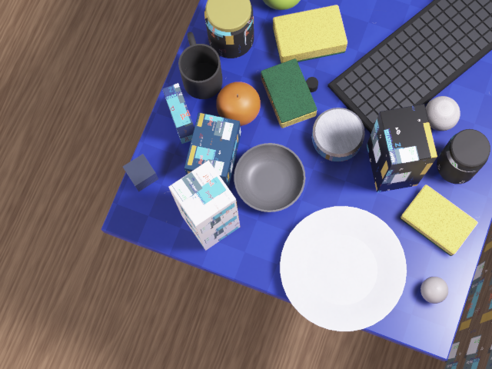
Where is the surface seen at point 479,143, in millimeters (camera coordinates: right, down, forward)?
(358, -63, 1282)

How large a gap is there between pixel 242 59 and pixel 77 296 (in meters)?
0.947

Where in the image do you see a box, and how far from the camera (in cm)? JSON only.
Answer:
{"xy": [214, 144], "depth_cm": 132.6}

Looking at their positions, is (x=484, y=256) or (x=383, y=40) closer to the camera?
(x=383, y=40)

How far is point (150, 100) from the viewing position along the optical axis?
88.60 inches

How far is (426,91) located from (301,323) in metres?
0.873

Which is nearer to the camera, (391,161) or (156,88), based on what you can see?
(391,161)

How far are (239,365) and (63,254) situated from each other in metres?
0.533

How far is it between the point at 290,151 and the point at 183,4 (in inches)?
42.54

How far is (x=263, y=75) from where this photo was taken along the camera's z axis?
1.394 metres

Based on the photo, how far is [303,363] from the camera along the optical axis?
2068 millimetres

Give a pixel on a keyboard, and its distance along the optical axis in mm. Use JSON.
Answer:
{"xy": [417, 59], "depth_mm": 1416}

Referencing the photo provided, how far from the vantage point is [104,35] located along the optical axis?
2.301 metres

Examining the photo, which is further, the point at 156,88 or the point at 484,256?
the point at 156,88

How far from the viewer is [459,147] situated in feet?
4.202

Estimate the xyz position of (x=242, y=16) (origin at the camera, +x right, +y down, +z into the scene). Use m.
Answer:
(-0.005, -0.267, 1.330)

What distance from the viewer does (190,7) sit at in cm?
231.6

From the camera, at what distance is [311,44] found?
140.0 cm

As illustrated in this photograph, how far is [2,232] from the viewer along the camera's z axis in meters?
2.169
